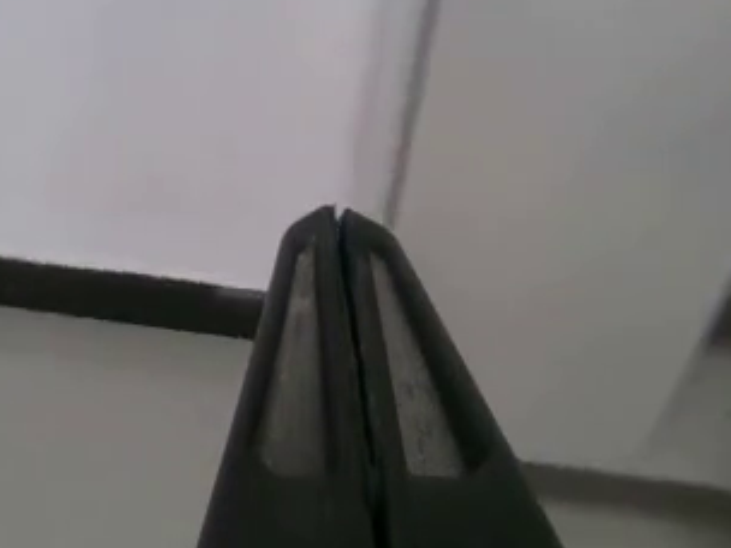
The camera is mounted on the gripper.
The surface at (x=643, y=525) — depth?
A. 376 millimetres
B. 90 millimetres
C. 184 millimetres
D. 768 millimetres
D

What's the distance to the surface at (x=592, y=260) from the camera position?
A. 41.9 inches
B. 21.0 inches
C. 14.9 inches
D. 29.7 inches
B

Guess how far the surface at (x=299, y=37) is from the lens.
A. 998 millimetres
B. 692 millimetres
B

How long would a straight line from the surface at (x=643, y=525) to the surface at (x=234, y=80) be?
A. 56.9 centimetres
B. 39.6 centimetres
A

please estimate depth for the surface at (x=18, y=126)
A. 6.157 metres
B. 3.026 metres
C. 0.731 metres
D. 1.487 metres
C

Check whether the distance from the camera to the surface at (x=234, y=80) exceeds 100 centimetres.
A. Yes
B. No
B

